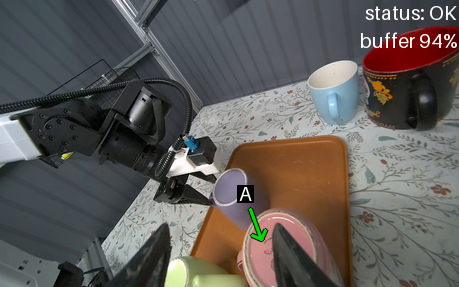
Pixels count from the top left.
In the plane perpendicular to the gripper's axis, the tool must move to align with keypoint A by 47mm to the right and 86mm down.
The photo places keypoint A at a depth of 179mm.
